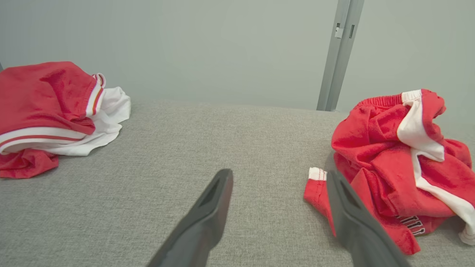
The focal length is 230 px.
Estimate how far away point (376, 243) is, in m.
0.07
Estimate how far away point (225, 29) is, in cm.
64.4
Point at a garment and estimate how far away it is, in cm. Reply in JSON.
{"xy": [405, 166], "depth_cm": 21.3}
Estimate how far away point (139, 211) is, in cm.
21.5
